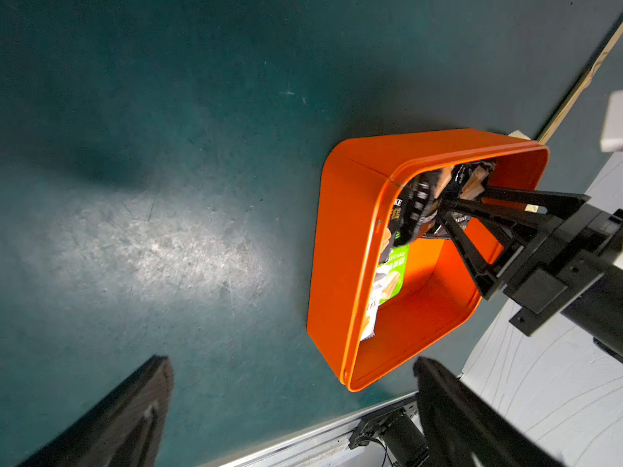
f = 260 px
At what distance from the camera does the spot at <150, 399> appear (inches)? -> ~3.1 inches
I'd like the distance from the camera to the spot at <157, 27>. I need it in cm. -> ~9.9 centimetres
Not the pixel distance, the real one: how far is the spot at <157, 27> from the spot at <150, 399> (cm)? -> ~12.8 centimetres
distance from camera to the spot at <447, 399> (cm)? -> ~8.1 centimetres
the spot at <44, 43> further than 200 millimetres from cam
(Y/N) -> N
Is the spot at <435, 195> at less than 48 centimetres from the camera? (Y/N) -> Y
